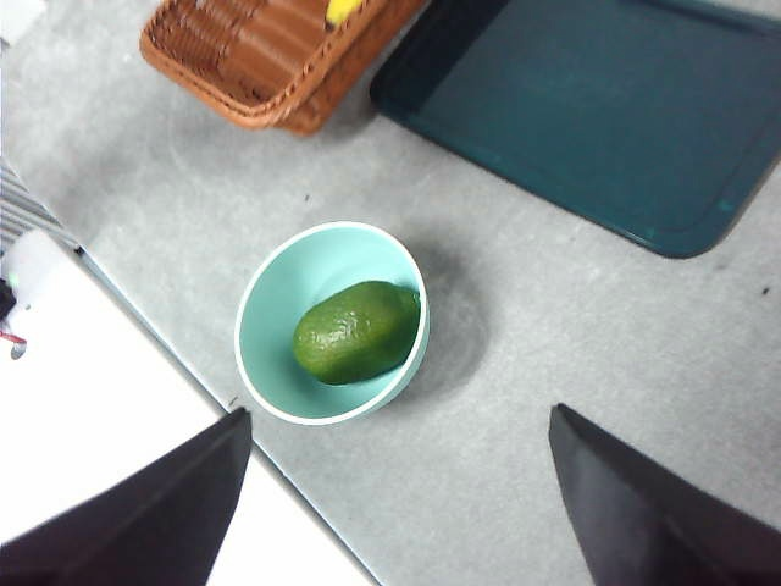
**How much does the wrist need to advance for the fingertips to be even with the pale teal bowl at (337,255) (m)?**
0.240

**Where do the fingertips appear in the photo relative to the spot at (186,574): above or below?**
above

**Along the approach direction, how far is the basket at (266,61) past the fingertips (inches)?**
16.1

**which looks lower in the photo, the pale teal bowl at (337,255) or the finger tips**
the finger tips

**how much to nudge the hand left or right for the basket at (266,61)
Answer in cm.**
left 11.4

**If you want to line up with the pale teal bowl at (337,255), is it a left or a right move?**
left

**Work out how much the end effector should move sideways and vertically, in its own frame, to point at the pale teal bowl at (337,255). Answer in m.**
left 0.042, down 0.036

